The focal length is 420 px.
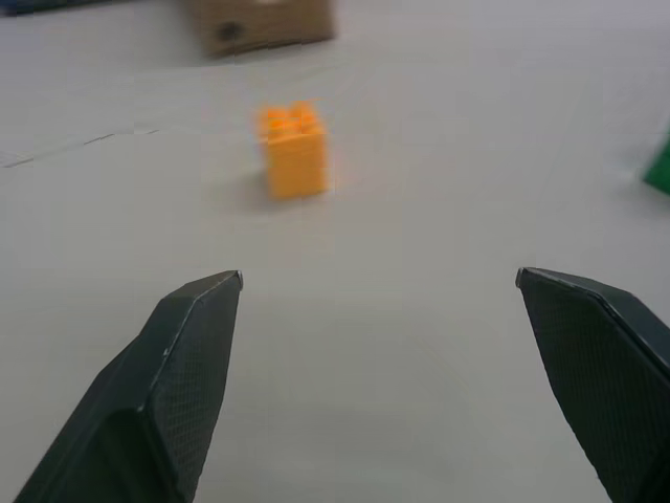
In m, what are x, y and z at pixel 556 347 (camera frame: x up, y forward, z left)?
(-0.019, 0.083, -0.045)

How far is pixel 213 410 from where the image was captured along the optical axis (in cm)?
7.6

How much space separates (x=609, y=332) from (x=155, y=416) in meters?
0.072

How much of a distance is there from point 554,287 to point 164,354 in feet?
0.247

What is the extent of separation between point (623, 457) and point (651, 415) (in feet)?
0.033

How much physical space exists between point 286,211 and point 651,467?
0.184 meters

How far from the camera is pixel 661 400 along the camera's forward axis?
58mm

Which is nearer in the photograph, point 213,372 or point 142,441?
point 142,441

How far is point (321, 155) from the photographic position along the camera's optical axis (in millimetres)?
217

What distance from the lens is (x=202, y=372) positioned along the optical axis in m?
0.072

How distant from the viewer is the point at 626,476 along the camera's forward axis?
0.209 feet

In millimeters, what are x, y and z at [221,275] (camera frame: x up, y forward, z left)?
(-5, 94, 26)

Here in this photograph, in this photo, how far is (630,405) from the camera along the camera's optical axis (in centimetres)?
6.3

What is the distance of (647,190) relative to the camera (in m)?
0.229

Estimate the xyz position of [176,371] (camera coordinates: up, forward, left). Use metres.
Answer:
(-0.018, 0.063, 0.024)

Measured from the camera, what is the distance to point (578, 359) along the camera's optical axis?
0.075 m

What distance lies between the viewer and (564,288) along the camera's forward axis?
0.081 metres

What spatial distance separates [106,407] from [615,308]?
0.264 feet
